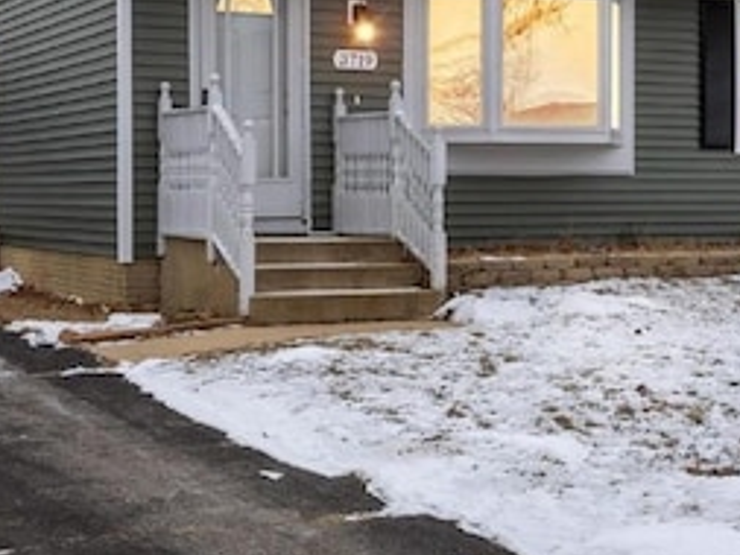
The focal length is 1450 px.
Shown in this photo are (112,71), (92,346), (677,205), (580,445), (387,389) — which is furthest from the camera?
(677,205)

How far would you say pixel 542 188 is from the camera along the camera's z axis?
14413 mm

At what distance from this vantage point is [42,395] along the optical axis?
8765 millimetres

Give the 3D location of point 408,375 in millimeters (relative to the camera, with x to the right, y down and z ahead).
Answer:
(235, 604, 9011)

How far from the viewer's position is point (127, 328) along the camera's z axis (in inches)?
442

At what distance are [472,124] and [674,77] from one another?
256 centimetres

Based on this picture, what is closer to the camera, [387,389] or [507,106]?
[387,389]

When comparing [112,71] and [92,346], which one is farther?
[112,71]

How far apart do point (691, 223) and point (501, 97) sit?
2810 mm

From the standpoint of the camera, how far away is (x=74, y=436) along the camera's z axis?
7673 millimetres

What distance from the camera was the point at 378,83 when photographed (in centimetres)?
1363

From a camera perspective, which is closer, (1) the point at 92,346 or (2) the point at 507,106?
(1) the point at 92,346

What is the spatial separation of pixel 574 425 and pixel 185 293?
17.5ft

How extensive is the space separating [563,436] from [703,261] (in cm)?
739

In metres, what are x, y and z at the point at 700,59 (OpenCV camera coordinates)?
(3.45, -2.28, 15.11)

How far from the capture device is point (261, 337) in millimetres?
10515

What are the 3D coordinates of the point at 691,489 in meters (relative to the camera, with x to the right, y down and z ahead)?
(1.37, 0.90, 6.26)

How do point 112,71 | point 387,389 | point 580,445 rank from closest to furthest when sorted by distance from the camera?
point 580,445
point 387,389
point 112,71

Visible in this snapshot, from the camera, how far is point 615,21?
14.3 meters

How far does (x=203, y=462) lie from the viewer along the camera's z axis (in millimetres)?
7066

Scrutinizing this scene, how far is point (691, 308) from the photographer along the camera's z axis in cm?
1184

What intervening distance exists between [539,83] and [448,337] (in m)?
4.39

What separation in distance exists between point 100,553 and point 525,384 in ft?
12.2
